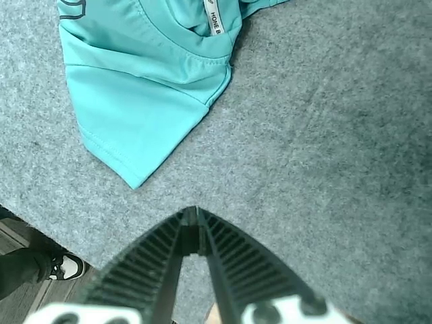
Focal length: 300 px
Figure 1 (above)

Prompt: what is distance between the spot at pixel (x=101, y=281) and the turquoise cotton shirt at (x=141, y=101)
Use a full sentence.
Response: The estimated distance from the turquoise cotton shirt at (x=141, y=101) to the spot at pixel (x=101, y=281) is 211mm.

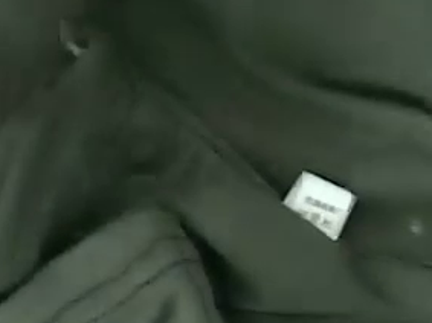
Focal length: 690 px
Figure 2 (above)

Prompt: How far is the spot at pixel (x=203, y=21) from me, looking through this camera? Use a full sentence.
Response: The camera depth at the spot at pixel (x=203, y=21) is 180mm.

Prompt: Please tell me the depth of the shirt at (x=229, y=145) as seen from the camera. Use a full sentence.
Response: The shirt at (x=229, y=145) has a depth from the camera of 183mm.

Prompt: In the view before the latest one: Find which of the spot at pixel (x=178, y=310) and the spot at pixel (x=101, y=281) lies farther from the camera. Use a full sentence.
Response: Between the spot at pixel (x=178, y=310) and the spot at pixel (x=101, y=281), the object deeper in the scene is the spot at pixel (x=178, y=310).

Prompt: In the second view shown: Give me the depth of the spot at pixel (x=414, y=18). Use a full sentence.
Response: The distance between the lens and the spot at pixel (x=414, y=18) is 182mm.

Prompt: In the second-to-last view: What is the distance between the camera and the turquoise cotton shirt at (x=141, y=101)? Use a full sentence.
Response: The z-distance from the camera to the turquoise cotton shirt at (x=141, y=101) is 276mm.

